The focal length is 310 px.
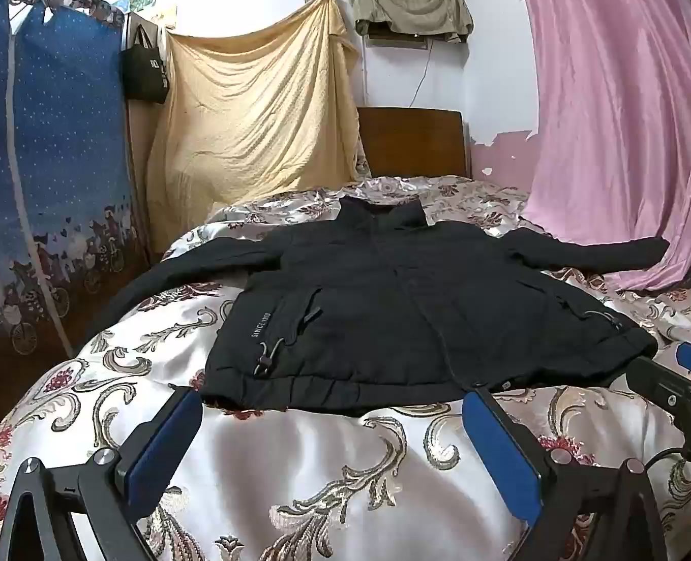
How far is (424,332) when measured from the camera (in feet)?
1.043

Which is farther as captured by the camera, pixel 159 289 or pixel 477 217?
pixel 477 217

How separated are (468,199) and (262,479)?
136.2 centimetres

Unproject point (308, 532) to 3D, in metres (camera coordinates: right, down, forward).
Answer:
(-0.016, 0.117, 0.111)

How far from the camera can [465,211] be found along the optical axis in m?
1.076

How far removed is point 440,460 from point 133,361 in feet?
0.939

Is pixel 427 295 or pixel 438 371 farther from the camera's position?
pixel 427 295

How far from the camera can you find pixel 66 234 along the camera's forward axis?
2.260 ft

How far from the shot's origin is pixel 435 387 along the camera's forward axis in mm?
240

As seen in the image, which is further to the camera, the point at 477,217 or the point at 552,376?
the point at 477,217

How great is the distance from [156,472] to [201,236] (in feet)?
2.560

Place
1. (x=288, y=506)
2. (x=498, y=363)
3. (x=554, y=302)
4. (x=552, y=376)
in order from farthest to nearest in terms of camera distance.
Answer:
(x=554, y=302) > (x=498, y=363) > (x=552, y=376) > (x=288, y=506)

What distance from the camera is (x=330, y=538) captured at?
0.355ft

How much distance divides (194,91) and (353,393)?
186.1 cm

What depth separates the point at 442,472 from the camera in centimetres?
14.4

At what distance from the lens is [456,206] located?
1.175 m

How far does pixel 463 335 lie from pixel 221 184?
1.342 meters

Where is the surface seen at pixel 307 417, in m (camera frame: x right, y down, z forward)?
(-0.023, 0.083, 0.176)

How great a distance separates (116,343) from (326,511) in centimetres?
31.4

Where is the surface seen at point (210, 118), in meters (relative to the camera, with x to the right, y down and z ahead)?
(-0.711, -0.887, 1.418)

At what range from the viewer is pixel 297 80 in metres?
1.505

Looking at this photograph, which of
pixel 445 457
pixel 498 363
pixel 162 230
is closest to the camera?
pixel 445 457

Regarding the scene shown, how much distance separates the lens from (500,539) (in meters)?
0.099
